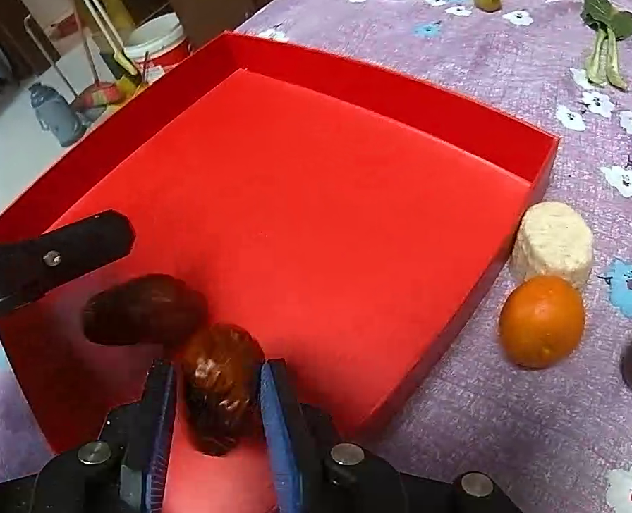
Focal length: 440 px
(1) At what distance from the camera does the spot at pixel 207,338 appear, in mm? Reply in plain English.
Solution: The spot at pixel 207,338 is at a depth of 128 mm.
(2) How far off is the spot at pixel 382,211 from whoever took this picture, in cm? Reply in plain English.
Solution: The z-distance from the camera to the spot at pixel 382,211 is 20.1 cm.
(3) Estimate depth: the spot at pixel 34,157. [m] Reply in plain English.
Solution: Looking through the camera, the spot at pixel 34,157 is about 1.923 m away.
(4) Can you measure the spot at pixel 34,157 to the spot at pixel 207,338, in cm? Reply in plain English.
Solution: Measured in 3D, the distance from the spot at pixel 34,157 to the spot at pixel 207,338 is 237.8 cm.
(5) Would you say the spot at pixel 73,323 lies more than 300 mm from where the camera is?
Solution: no
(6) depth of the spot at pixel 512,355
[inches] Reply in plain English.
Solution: Looking through the camera, the spot at pixel 512,355 is about 5.6 in away.
